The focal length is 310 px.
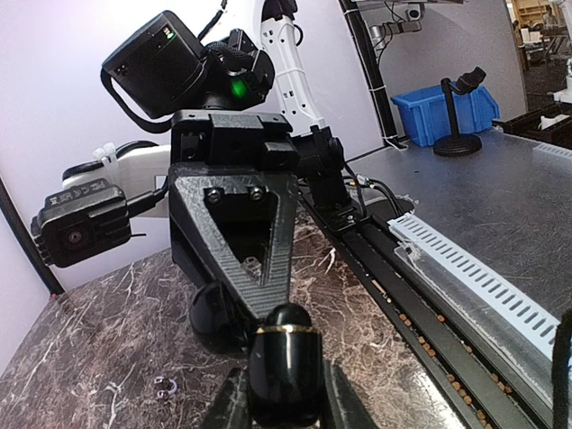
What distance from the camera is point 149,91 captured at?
18.1cm

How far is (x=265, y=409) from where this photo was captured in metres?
0.068

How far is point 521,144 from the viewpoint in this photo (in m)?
0.502

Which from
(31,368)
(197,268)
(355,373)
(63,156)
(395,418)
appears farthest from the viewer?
(63,156)

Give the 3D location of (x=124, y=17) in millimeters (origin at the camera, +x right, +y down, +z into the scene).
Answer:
(-360, -444, 532)

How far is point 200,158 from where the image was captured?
0.155 m

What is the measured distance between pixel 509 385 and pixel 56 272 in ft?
3.252

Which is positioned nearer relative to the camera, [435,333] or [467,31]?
[435,333]

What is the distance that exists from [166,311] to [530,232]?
0.518 m

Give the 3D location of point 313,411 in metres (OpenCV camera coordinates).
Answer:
(0.007, 0.051, 0.069)

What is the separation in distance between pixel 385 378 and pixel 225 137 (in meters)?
0.227

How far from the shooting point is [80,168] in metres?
0.138

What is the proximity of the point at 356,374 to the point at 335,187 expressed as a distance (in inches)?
12.80

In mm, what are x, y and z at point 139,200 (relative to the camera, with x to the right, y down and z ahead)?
(-80, -8, 156)

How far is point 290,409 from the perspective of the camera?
0.067 meters

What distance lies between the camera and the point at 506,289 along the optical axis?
0.249m

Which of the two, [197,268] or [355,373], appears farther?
[355,373]

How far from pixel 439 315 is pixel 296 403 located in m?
0.257

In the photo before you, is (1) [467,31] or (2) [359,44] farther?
(1) [467,31]

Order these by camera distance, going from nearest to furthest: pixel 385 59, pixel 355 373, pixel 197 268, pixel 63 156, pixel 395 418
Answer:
pixel 197 268
pixel 395 418
pixel 355 373
pixel 63 156
pixel 385 59

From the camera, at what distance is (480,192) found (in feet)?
1.365

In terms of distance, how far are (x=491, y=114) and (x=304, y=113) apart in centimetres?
50.2

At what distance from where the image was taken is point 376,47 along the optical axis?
2.131 ft
